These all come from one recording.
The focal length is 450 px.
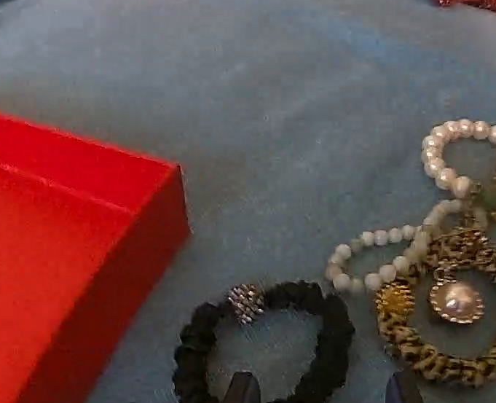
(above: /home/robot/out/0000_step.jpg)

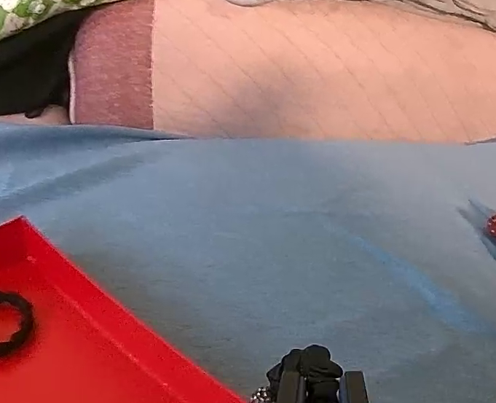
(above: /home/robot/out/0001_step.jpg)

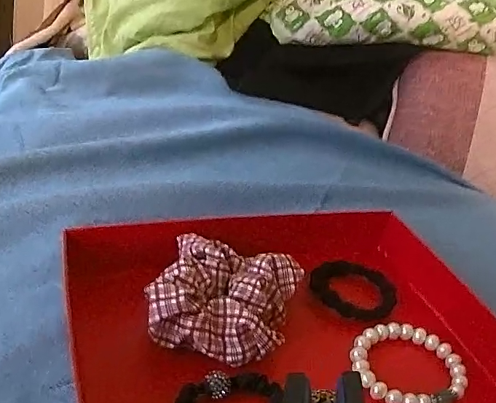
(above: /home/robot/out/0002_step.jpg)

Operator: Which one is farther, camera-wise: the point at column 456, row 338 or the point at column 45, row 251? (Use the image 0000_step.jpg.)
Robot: The point at column 45, row 251.
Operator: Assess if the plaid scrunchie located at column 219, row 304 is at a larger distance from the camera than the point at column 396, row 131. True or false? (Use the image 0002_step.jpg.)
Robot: False.
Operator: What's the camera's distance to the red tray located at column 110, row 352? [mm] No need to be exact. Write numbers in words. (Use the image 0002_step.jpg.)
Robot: Two hundred thirteen millimetres.
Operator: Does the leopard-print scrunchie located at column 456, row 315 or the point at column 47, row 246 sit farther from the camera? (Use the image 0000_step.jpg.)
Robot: The point at column 47, row 246.
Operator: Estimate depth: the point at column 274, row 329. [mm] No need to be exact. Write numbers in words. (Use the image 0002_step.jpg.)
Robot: Two hundred thirty-seven millimetres.
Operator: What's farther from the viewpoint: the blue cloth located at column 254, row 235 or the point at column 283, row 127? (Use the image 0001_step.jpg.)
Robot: The point at column 283, row 127.
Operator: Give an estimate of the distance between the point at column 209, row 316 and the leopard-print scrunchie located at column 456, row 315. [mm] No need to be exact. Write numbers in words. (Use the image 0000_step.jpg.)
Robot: Eighty-four millimetres.
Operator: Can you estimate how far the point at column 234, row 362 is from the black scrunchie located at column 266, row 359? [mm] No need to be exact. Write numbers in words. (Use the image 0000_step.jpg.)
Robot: Ten millimetres.
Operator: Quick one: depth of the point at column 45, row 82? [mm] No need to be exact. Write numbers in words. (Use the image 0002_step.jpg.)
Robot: Five hundred fourteen millimetres.
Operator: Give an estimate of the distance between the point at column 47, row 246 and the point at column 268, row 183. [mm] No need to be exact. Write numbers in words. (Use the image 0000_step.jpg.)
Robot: Ninety-six millimetres.
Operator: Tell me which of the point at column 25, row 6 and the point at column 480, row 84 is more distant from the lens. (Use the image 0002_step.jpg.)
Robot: The point at column 25, row 6.
